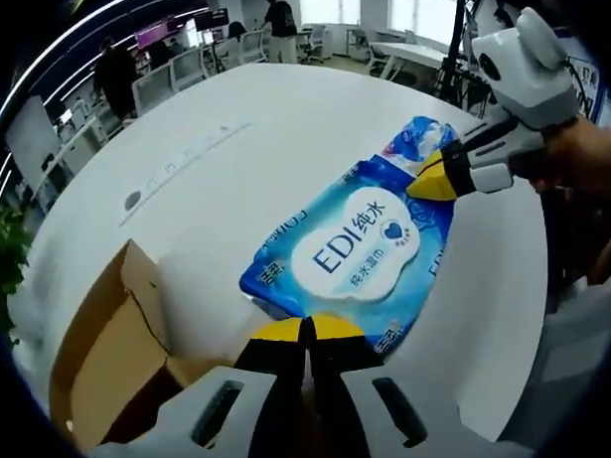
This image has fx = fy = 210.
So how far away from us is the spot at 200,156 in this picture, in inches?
11.8 inches
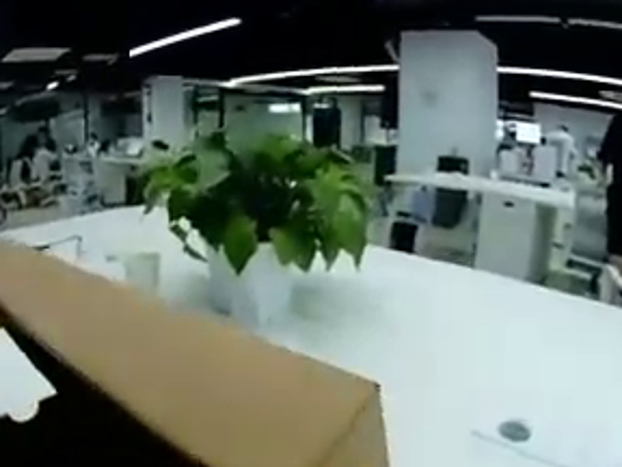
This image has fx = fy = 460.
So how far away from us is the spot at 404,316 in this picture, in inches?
29.7 inches
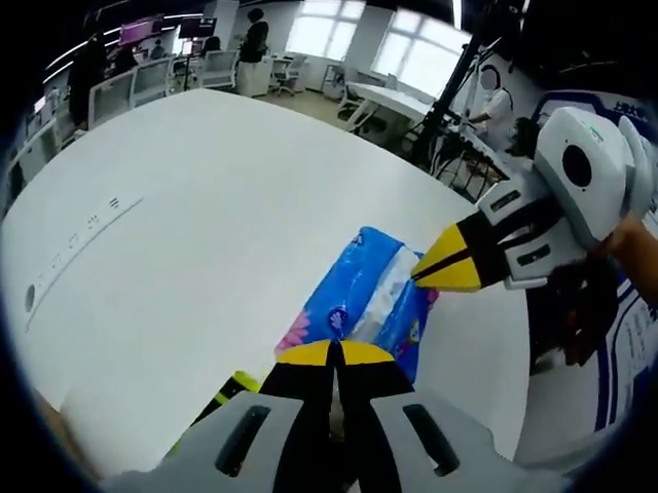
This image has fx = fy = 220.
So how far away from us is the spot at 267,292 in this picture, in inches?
6.8 inches
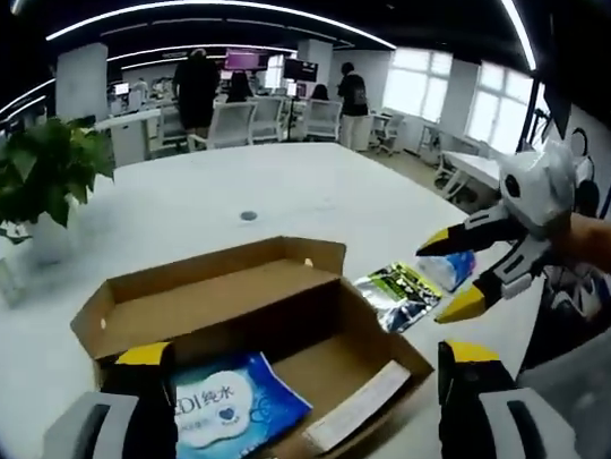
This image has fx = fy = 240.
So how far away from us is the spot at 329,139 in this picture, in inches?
129.3 inches
